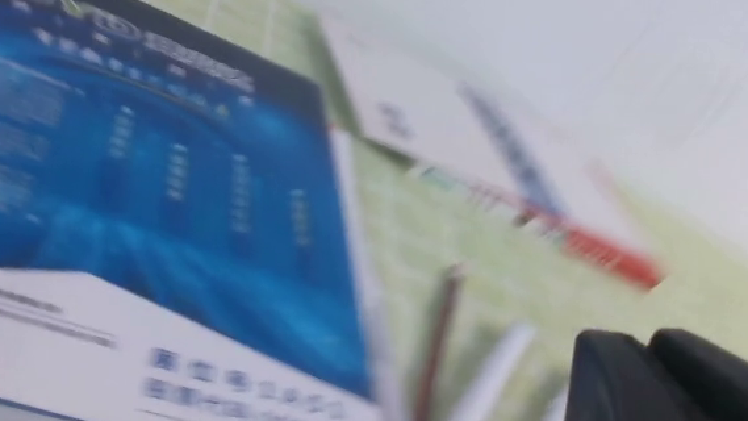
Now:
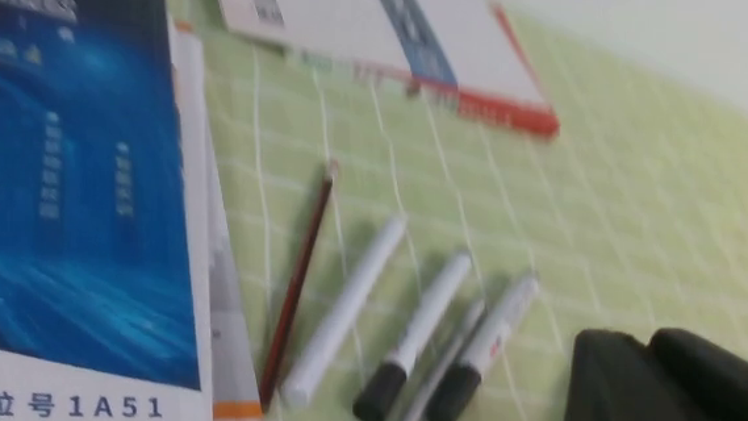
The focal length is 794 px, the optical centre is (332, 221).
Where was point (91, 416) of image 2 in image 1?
[280, 402]
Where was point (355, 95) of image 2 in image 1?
[470, 216]
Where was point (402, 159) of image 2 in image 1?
[517, 277]
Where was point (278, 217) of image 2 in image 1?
[411, 299]
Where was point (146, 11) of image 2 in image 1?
[308, 98]
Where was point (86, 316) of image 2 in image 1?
[272, 317]
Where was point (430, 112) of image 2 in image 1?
[536, 244]
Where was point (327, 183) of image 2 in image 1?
[453, 282]
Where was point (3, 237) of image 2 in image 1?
[202, 238]
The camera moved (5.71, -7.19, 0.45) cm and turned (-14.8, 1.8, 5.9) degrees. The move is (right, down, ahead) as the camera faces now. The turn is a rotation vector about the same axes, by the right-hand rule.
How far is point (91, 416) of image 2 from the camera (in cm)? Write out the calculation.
In image 1: (280, 402)
Lens distortion: small
Without the rotation = (280, 402) rotated by (14.8, -1.8, -5.9) degrees = (264, 200)
Shift in y = 200 - 416 = -216 px
Pixels from centre = 200 - 221 = -21 px
Depth = (focal length × move down - pixels from centre × move ahead) / shift = (794 × (-7.19) - (-21) × 0.45) / (-216) = (-5708.86 - (-9.45)) / (-216) = -5699.41 / (-216) = 26.4 cm
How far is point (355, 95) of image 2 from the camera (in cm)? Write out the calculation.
In image 1: (470, 216)
Lens distortion: small
Without the rotation = (470, 216) rotated by (14.8, -1.8, -5.9) degrees = (437, -7)
Shift in y = -7 - 95 = -102 px
Pixels from centre = -7 - 221 = -228 px
Depth = (focal length × move down - pixels from centre × move ahead) / shift = (794 × (-7.19) - (-228) × 0.45) / (-102) = (-5708.86 - (-102.6)) / (-102) = -5606.26 / (-102) = 55.0 cm
